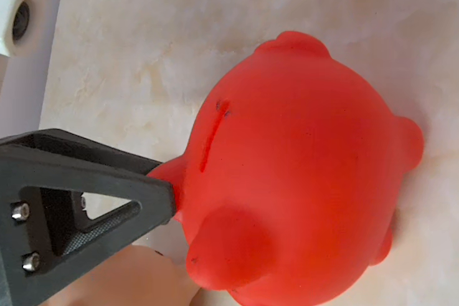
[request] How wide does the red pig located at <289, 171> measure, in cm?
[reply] 9.9 cm, roughly.
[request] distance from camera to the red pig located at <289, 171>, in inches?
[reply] About 6.3 in from the camera.
